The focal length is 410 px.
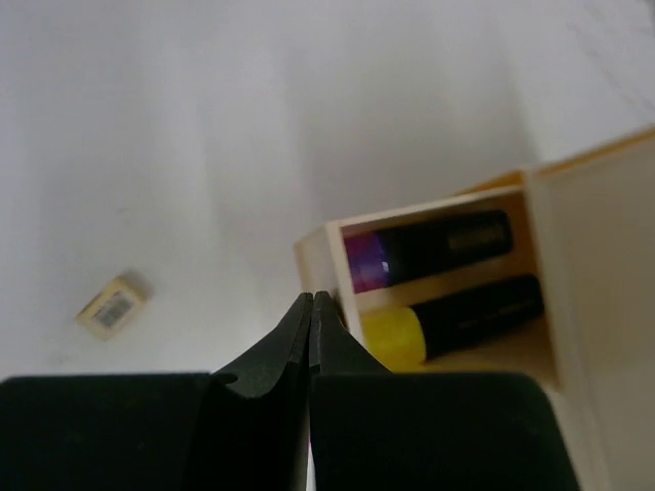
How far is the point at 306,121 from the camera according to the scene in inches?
11.25

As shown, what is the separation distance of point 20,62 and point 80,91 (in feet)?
0.117

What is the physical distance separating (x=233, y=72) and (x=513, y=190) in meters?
0.212

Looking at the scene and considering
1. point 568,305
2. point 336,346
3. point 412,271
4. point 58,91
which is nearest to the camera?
point 336,346

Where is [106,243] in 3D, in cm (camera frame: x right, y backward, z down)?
(-13.8, -24.8, -0.3)

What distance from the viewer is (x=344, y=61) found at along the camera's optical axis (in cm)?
29.6

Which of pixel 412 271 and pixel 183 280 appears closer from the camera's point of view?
pixel 412 271

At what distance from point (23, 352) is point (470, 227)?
259 millimetres

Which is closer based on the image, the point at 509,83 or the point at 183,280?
the point at 183,280

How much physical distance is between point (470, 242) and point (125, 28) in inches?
10.00

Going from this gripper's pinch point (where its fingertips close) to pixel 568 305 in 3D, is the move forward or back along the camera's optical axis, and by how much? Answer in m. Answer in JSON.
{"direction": "back", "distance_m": 0.021}

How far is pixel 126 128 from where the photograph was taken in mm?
256

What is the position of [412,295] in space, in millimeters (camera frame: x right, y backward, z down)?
(42, -203, 23)

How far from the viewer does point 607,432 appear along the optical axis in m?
0.121

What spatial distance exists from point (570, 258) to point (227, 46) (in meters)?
0.253

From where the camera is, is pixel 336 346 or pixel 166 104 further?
pixel 166 104

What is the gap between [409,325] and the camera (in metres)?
0.184

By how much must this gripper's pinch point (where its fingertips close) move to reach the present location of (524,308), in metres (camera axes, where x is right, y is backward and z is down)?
(0.102, -0.050, 0.011)

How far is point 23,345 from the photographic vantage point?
0.233 meters

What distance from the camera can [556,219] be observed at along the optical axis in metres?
0.127

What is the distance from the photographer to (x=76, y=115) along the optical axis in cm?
24.9

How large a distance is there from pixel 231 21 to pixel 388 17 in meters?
0.118

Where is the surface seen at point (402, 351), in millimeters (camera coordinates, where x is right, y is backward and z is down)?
(33, -180, 46)

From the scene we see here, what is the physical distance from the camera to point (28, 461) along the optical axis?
0.030m

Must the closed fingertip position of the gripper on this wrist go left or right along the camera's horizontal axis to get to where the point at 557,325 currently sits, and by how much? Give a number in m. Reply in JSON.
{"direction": "right", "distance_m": 0.081}

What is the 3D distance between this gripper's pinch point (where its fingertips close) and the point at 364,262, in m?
0.035

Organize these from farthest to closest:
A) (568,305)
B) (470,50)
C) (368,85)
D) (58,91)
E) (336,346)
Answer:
1. (470,50)
2. (368,85)
3. (58,91)
4. (568,305)
5. (336,346)
